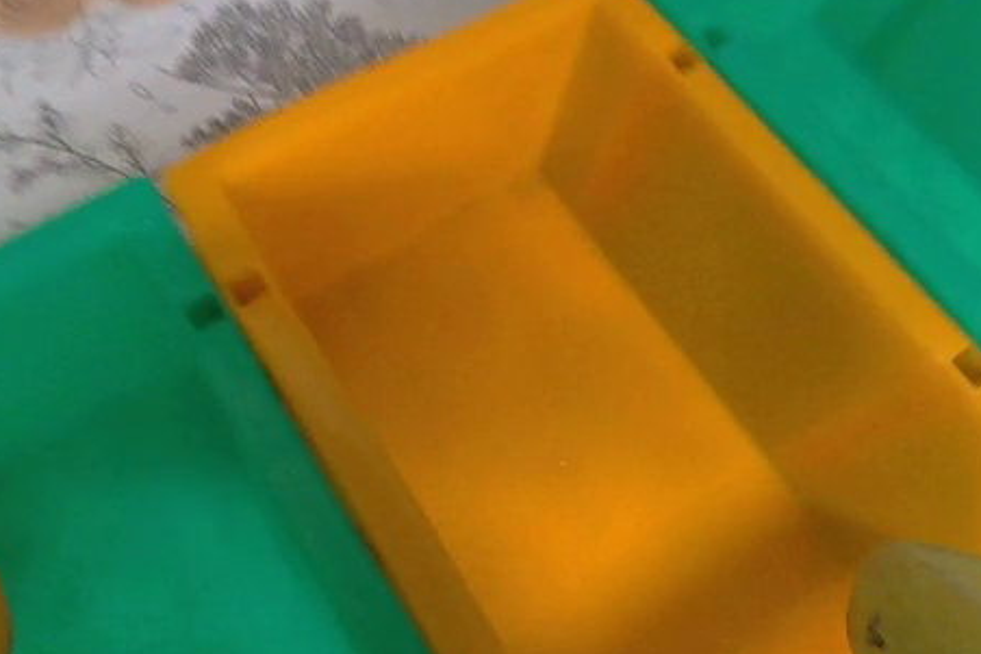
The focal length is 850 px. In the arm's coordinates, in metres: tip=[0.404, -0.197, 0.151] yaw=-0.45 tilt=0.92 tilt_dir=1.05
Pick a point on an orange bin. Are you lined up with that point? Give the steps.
Orange bin: at (578, 413)
Where the gripper would land if lowered straight down: (399, 633)
Offset right in the picture ≈ 0.054 m
Offset up in the picture ≈ 0.061 m
Picture right, in the arm's axes = (cos(yaw), sin(yaw)) = (cos(-0.45), sin(-0.45)) = (0.900, -0.435)
Picture up, in the arm's axes = (-sin(yaw), cos(yaw)) = (0.435, 0.900)
Move = offset right × picture right + offset up × picture up = 0.054 × (0.900, -0.435) + 0.061 × (0.435, 0.900) = (0.075, 0.031) m
Goal = tip + move = (0.404, -0.197) + (0.075, 0.031) = (0.479, -0.166) m
Distance to move = √(0.075² + 0.031²) = 0.081 m
Lined up (within 0.02 m)? 0.081 ≥ 0.02, so no
